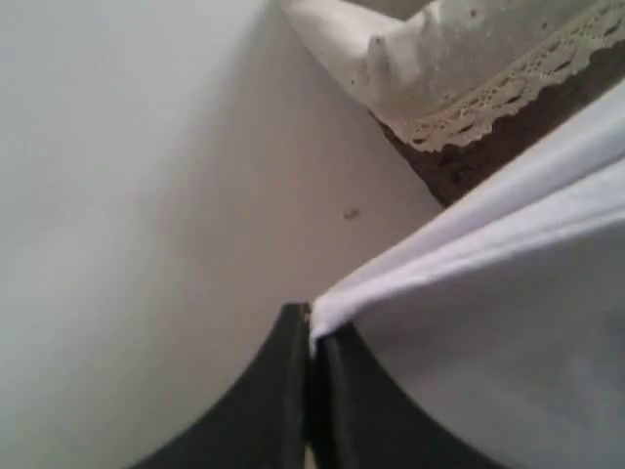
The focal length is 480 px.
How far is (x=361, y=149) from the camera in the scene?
0.482 m

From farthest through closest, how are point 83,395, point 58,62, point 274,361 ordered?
point 83,395
point 58,62
point 274,361

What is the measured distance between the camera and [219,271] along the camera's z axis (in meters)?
0.486

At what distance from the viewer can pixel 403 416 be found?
7.1 centimetres

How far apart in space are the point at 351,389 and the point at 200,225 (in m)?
0.394

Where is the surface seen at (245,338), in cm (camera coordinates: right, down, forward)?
(-7.3, 14.1, 53.8)

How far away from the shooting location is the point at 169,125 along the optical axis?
40.6 cm

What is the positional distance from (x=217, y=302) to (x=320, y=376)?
42.1cm

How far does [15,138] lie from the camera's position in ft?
1.211

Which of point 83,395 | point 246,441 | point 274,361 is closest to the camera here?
point 246,441

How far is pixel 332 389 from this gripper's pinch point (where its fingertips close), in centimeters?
3.8

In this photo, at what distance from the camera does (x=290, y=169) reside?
46.5 centimetres

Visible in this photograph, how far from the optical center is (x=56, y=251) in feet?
1.372

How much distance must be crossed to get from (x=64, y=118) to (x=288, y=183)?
198mm

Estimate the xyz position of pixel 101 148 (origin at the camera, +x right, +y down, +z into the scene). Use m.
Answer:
(-0.171, -0.053, 0.395)

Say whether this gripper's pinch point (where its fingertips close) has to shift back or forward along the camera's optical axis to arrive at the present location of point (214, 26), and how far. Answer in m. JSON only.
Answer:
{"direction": "forward", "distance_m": 0.266}

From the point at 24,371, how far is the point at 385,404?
0.485 meters

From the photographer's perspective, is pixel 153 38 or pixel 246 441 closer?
pixel 246 441

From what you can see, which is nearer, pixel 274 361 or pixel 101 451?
pixel 274 361

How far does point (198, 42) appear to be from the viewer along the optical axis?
15.21 inches

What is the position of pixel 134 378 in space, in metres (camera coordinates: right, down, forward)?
(-0.183, 0.172, 0.502)

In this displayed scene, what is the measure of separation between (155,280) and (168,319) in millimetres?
48

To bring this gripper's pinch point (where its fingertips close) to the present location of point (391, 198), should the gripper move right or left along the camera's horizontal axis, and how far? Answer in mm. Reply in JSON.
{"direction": "right", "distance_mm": 86}

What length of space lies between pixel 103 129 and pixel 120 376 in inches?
10.16

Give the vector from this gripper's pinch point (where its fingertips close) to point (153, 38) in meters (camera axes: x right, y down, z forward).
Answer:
(-0.123, -0.166, 0.254)

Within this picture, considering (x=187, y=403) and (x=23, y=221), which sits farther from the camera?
(x=187, y=403)

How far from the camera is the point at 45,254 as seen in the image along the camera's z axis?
416 millimetres
